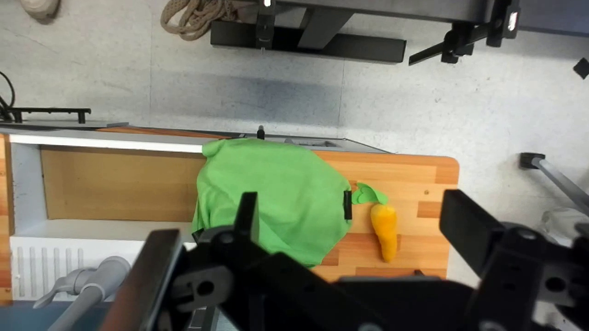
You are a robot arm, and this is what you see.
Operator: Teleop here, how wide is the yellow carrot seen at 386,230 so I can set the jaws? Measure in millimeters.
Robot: Approximately 35 mm
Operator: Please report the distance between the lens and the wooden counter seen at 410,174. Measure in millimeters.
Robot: Approximately 571 mm
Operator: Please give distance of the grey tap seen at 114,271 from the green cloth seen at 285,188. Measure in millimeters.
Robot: Approximately 305 mm
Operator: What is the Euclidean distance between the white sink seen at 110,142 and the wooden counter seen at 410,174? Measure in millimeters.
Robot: Approximately 498 mm
